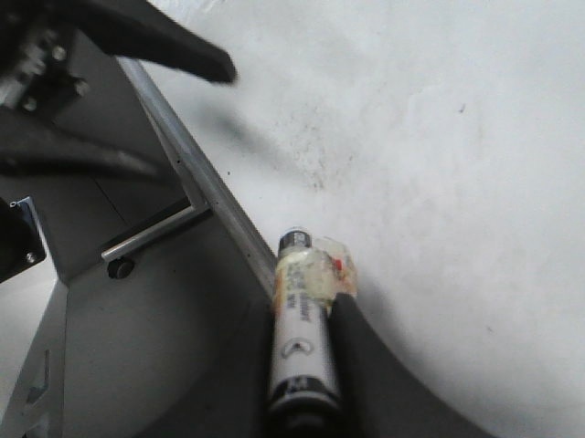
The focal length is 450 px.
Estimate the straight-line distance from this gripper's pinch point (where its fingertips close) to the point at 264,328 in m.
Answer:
0.03

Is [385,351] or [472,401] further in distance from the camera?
[472,401]

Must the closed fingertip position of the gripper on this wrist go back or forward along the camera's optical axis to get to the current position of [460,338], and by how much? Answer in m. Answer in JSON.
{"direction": "forward", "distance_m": 0.073}

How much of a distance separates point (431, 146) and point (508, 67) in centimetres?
4.3

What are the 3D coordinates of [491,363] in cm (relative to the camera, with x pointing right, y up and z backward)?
(7.9, -6.2, -18.2)

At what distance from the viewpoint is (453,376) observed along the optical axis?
0.631 ft

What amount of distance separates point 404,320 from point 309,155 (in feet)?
0.34

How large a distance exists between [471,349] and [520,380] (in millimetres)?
20

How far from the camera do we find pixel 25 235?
42.0 cm

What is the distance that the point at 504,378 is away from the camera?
0.18 meters

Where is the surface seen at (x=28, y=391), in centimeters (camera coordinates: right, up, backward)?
(-24.2, -16.5, -40.8)

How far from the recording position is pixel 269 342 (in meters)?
0.09

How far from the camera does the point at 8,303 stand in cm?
40.2

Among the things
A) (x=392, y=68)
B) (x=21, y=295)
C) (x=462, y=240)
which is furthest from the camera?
(x=21, y=295)

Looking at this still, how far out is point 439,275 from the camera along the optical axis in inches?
7.78

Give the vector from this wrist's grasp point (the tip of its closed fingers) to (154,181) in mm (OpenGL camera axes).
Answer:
(-47, 41, -30)

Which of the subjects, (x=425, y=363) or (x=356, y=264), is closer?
(x=425, y=363)

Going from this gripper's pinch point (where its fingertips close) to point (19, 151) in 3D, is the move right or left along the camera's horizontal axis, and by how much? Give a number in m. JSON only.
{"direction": "left", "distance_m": 0.096}

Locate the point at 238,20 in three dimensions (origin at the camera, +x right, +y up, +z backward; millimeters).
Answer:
(-40, 129, -307)

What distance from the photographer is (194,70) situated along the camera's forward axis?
17.0 cm

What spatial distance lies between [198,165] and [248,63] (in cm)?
8.3

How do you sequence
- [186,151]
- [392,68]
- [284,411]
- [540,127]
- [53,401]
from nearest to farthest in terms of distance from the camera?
1. [284,411]
2. [540,127]
3. [392,68]
4. [186,151]
5. [53,401]

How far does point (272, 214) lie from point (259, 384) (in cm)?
20.2

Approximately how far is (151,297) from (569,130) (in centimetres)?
129.9

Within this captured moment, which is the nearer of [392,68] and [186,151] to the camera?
[392,68]

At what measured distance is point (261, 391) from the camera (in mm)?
74

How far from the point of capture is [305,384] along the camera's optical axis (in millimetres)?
78
